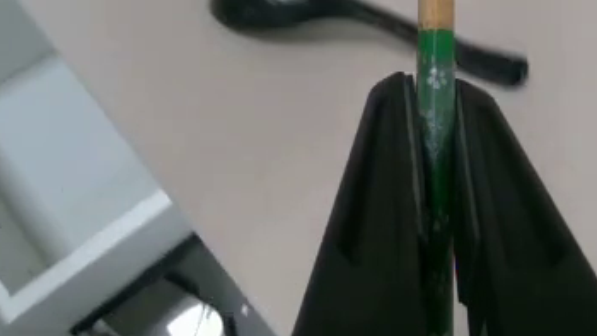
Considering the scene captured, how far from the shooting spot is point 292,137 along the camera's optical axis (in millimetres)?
244

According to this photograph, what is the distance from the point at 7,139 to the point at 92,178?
11.4cm

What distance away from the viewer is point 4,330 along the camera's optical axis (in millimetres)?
527

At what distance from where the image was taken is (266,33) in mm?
262

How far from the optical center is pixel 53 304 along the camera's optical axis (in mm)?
565

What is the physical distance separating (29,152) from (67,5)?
1.519 feet

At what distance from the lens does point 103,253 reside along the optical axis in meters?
0.556

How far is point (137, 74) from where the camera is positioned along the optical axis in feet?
0.829

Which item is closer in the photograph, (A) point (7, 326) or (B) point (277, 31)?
(B) point (277, 31)

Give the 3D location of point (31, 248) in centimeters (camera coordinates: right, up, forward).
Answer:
(-28.1, -8.3, 65.4)

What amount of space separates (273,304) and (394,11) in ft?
0.492

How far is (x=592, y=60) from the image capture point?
26.2 cm

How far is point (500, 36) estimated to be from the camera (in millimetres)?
265

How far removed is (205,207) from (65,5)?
0.383ft

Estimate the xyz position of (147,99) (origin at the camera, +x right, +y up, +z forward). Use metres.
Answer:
(-0.063, 0.030, 0.248)

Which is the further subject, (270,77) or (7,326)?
(7,326)

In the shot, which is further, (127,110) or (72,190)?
(72,190)

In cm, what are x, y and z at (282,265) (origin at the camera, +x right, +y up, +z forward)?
(-0.5, -3.8, 22.6)

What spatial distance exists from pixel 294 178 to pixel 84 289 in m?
0.417

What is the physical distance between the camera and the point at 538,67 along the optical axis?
26.0cm

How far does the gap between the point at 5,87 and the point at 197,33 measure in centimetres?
53.2
